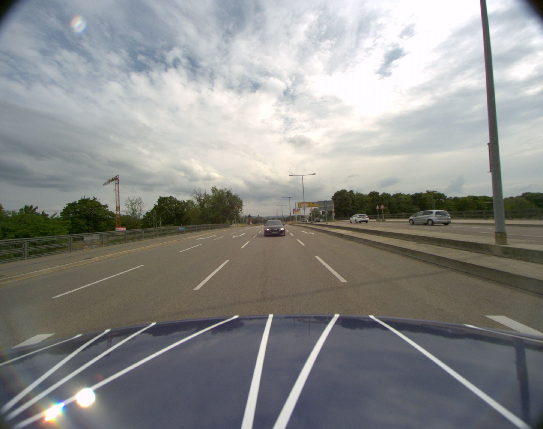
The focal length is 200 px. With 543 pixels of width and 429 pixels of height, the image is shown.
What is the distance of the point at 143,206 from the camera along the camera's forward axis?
7078 centimetres

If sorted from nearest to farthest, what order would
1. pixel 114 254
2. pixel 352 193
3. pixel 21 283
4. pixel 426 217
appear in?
pixel 21 283 → pixel 114 254 → pixel 426 217 → pixel 352 193

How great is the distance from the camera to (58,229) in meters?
43.9

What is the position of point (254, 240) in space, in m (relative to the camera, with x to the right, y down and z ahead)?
(-1.27, 1.96, 14.61)

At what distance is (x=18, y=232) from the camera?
133ft

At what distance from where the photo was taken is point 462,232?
507 inches

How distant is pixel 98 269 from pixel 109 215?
75.3m

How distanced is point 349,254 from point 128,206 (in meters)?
78.4

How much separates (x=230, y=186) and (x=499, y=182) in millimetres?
46266

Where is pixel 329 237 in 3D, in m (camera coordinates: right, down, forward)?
(4.65, 1.81, 15.62)

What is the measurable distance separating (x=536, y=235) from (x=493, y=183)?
936 cm

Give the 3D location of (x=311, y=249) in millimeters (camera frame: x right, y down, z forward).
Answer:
(2098, 1804, 10147)

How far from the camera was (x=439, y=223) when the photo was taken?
1808cm

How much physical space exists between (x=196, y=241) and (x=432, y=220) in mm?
22185

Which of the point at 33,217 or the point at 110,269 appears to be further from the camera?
the point at 33,217

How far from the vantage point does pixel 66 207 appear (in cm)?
5882

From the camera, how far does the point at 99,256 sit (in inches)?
403

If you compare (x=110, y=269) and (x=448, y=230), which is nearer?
(x=110, y=269)

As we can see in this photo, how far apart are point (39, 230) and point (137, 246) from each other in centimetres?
5010

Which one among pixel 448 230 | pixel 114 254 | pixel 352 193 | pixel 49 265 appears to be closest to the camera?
pixel 49 265

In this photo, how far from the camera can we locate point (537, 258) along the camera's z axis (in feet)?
15.0

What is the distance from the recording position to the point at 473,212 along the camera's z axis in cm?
2277
